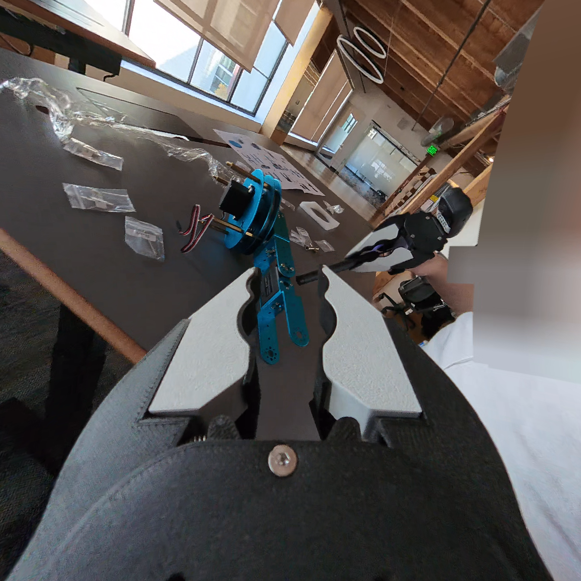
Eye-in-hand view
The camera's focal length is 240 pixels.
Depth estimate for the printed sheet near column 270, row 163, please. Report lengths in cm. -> 83.6
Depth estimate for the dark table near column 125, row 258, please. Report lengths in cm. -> 25.7
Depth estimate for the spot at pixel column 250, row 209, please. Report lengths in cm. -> 32.1
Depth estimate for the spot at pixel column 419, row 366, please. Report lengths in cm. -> 7.4
